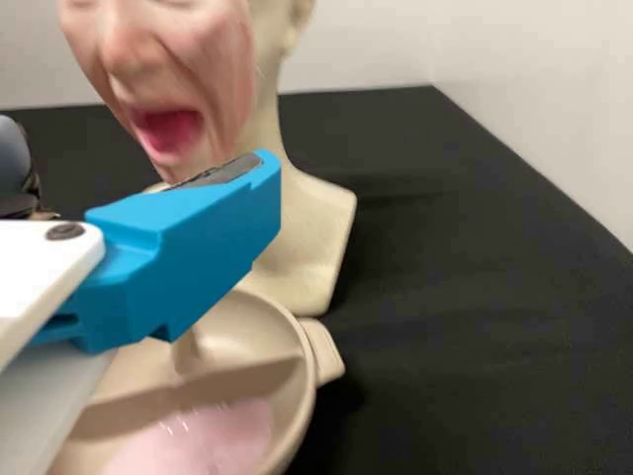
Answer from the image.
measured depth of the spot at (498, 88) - 0.640 metres
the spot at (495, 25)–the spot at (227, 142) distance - 0.544 metres
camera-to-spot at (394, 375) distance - 0.303 metres
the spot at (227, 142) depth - 0.284 metres
